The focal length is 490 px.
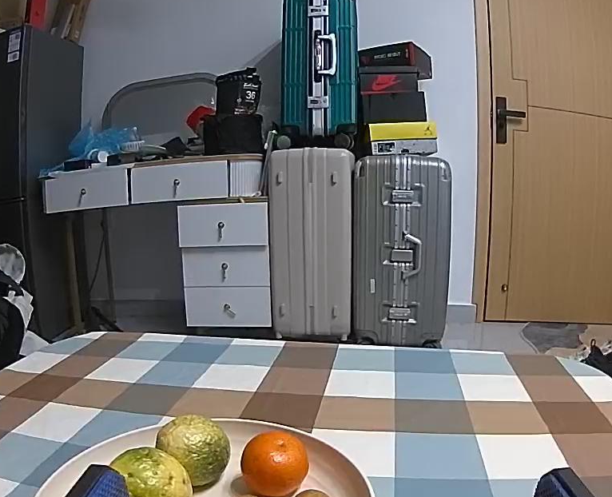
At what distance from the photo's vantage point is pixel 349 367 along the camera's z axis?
558 millimetres

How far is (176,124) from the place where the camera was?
276.1 centimetres

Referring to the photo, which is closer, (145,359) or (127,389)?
(127,389)

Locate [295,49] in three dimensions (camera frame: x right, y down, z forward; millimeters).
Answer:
(-58, -935, 2164)

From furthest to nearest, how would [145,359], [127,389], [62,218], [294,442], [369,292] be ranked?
[62,218], [369,292], [145,359], [127,389], [294,442]

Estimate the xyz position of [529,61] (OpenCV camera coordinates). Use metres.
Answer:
(1.397, -1.269, 2.779)

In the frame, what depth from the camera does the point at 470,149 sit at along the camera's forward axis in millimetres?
2866

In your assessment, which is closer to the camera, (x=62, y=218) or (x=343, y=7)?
(x=343, y=7)

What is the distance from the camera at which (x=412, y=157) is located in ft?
6.923

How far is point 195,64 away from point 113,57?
579 mm

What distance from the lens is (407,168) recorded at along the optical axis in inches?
80.66

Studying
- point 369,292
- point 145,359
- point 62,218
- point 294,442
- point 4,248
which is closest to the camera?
point 294,442

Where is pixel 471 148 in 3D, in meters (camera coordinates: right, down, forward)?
(1.001, -0.643, 2.864)

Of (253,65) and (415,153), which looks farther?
(253,65)

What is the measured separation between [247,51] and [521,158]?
1.811m

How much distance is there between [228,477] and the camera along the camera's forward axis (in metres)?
0.320

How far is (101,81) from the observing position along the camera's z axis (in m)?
2.922

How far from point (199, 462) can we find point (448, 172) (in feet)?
6.448

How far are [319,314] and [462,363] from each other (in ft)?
5.320

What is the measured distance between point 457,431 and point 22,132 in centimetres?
261.4

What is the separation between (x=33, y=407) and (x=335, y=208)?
175.2 centimetres

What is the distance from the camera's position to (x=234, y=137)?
2.252 m

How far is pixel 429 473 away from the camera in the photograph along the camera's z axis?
328mm
